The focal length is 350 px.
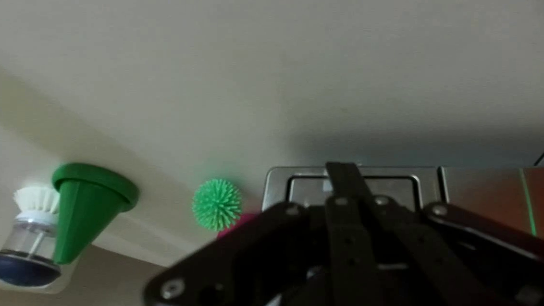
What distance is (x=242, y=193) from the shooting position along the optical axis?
291 millimetres

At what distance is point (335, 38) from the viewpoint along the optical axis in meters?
0.150

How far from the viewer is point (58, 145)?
0.268 meters

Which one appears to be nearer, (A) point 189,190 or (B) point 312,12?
(B) point 312,12

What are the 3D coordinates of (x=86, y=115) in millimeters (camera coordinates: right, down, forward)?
(-119, -24, 229)

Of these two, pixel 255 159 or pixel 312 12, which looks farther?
pixel 255 159

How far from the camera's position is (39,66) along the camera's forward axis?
0.195m

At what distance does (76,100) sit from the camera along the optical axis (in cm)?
21.6

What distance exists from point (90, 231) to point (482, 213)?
0.899 ft

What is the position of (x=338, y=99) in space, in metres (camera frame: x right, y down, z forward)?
(0.034, -0.028, 0.181)

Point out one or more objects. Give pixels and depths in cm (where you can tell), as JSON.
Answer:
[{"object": "framed rectangular button", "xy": [389, 189]}, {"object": "green cone", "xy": [87, 208], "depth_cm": 28.4}]

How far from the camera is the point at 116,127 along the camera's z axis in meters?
0.236

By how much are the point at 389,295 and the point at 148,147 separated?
0.676 feet

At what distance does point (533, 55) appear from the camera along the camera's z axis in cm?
14.2

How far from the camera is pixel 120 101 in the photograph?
0.691 ft

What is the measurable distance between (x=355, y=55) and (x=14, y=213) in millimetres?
454

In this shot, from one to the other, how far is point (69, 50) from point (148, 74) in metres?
0.040
